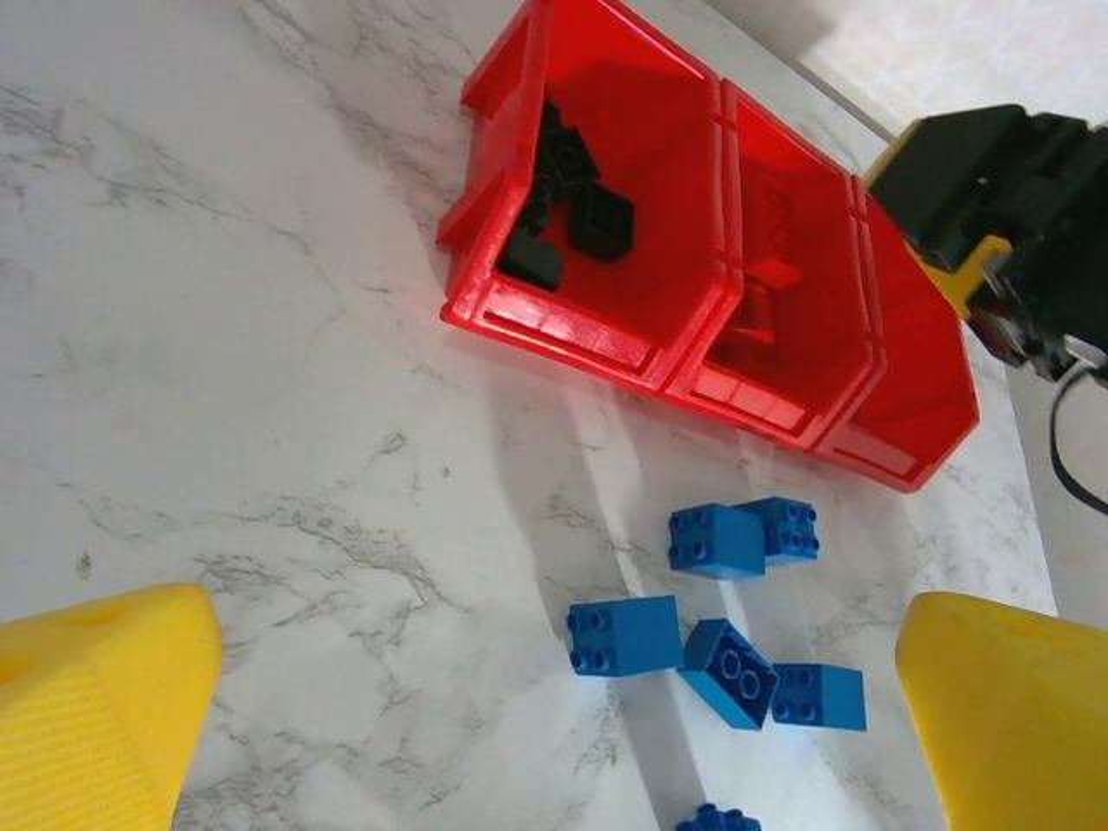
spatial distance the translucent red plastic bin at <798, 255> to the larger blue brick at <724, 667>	10 inches.
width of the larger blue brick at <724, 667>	2 inches.
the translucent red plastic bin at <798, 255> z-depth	16 inches.
